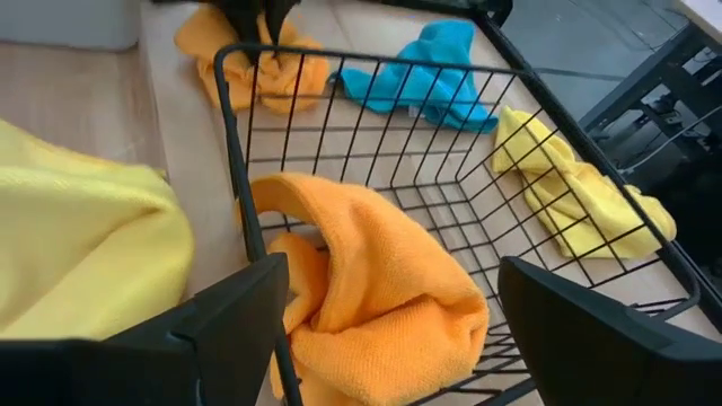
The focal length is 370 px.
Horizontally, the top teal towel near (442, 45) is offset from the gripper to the right.
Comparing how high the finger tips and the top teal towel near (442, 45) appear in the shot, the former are lower.
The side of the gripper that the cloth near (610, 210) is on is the right.
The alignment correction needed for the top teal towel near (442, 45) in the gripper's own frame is 8.6 cm to the right and 8.1 cm up.
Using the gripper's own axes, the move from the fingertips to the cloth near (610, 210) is 26.3 cm to the right, 9.2 cm down and 28.0 cm forward.
